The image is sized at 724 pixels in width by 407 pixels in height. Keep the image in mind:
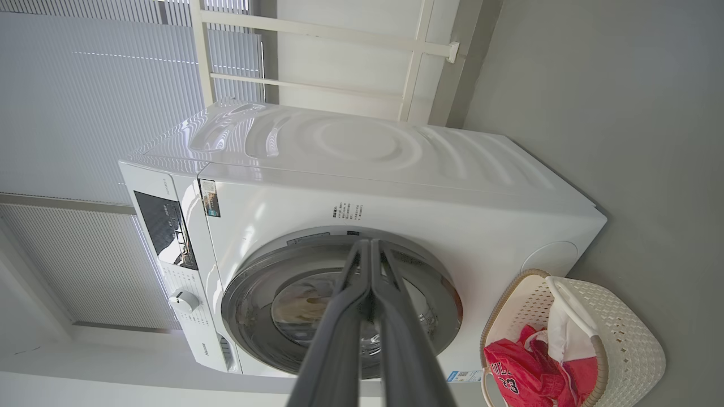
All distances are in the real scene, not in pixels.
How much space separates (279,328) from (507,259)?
0.515m

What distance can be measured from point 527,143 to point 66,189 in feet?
7.368

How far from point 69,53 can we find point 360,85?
1303 mm

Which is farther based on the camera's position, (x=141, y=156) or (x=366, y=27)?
(x=366, y=27)

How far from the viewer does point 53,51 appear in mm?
1159

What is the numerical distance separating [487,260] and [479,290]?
84mm

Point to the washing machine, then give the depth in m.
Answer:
[396, 186], 0.482 m

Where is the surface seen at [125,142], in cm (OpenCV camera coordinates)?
(-119.2, -30.2, 138.6)

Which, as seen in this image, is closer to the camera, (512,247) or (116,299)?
(512,247)

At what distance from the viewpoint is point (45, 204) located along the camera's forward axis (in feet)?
5.029

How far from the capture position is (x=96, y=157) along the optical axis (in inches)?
56.01

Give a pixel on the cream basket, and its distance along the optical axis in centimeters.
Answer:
[628, 339], 37.2 centimeters

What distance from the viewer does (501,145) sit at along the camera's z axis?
732mm

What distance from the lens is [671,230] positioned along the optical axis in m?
0.387

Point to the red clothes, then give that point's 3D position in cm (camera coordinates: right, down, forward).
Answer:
[520, 367], at (27.2, 28.2, 46.5)

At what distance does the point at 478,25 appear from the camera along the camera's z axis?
0.973 metres

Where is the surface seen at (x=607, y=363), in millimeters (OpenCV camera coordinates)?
(317, 208, 343)

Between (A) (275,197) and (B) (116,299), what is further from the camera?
(B) (116,299)

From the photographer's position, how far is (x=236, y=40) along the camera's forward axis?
1.156m

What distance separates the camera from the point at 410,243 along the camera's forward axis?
0.497 m
